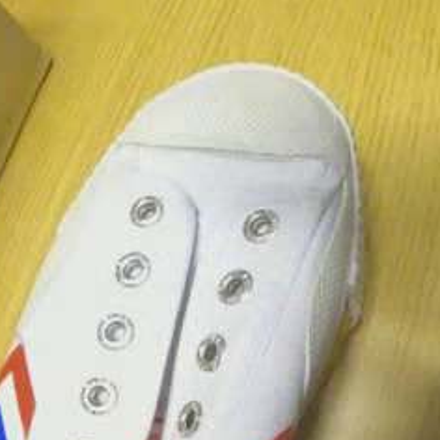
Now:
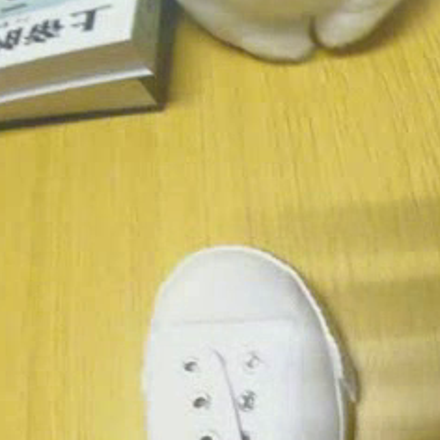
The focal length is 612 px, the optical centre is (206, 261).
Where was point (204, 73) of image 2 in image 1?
out of view
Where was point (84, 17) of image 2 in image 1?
out of view
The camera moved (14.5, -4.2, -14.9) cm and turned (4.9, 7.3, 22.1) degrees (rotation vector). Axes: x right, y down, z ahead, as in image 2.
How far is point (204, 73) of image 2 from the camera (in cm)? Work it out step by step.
In image 1: out of view, so can't triangulate
Depth by eye: about 33.8 cm
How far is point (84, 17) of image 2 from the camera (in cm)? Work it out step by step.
In image 1: out of view, so can't triangulate
Depth by eye: about 29.3 cm
